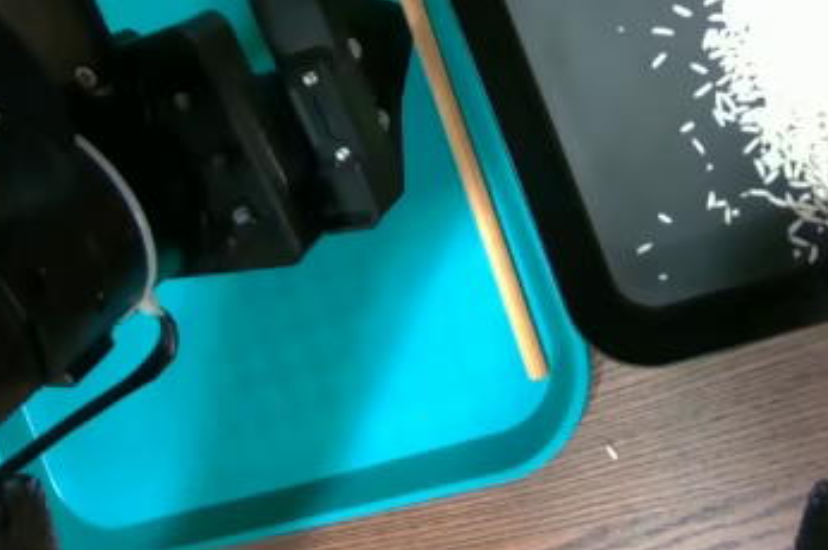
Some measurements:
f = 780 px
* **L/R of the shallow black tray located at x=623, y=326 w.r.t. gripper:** Right
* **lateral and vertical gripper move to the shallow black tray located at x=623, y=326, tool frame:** Right 72 mm; down 75 mm
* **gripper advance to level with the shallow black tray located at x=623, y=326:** 170 mm
